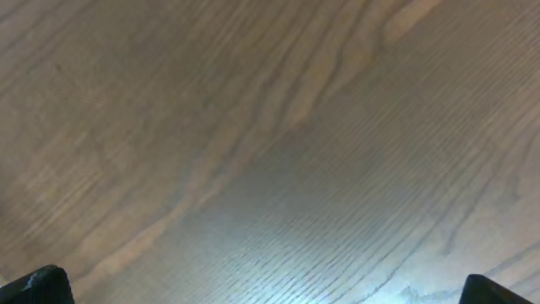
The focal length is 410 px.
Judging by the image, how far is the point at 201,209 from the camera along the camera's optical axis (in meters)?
0.37

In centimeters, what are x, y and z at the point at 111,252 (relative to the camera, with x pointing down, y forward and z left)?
(9.4, 37.4, 14.9)

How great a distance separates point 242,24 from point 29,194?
0.25m

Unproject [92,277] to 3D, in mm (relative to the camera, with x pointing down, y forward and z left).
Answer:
(119, 376, 168)

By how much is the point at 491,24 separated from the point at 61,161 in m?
0.40

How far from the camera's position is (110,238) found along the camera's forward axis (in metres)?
0.37

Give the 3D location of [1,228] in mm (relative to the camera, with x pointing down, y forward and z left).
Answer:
(73, 373, 254)

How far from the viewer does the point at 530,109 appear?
0.35 m

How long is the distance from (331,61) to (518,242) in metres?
0.23

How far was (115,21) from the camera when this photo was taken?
1.154ft

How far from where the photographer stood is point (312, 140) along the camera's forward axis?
360 millimetres

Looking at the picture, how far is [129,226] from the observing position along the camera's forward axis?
0.37 metres

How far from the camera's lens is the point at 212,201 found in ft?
1.20

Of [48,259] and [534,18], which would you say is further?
[48,259]

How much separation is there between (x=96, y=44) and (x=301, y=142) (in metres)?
0.20

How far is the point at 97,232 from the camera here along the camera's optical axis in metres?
0.37

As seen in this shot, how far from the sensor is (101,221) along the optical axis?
1.216 feet

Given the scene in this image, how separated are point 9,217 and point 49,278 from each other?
0.35 meters

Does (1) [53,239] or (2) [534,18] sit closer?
(2) [534,18]

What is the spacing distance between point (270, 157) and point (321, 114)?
0.06m
